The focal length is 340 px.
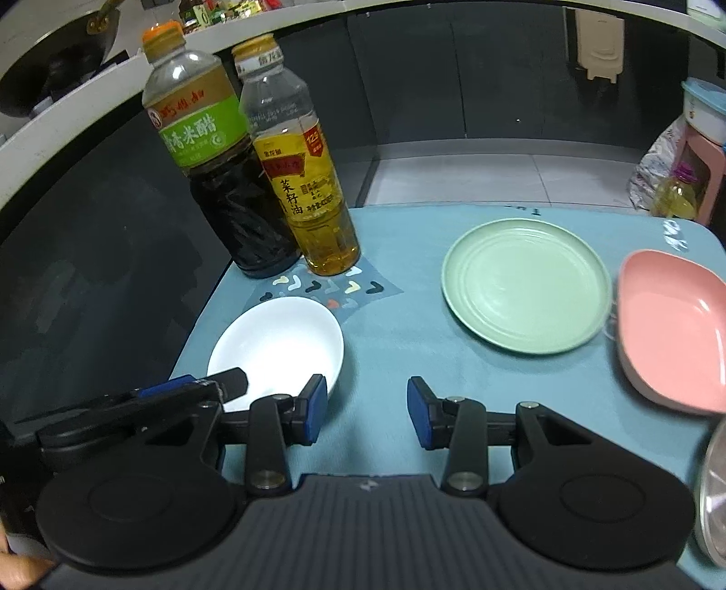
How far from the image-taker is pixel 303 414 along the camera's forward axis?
9.4 centimetres

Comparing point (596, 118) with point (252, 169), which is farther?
point (596, 118)

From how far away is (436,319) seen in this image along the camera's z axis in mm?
260

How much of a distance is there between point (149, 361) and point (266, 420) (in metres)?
0.395

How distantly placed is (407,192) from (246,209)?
108.9 cm

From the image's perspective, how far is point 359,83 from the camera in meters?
1.134

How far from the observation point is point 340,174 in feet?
3.373

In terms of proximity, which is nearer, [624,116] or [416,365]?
[416,365]

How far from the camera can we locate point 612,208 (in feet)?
3.229

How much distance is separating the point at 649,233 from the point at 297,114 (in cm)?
35.4

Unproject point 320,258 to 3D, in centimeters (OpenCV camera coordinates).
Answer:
(-4.2, -3.9, 30.3)

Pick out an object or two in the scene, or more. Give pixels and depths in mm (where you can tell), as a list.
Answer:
- pink dish (676, 322)
- steel bowl (713, 490)
- white bowl (282, 345): 254 mm
- green plate (527, 284): 258 mm

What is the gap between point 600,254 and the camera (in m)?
0.259

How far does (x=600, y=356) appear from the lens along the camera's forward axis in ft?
0.666

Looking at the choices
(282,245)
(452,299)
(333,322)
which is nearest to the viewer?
(333,322)

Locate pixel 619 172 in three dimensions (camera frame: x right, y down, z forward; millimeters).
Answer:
(1105, -564, 1089)

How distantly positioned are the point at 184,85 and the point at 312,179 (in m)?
0.129

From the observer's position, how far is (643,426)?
0.161 meters
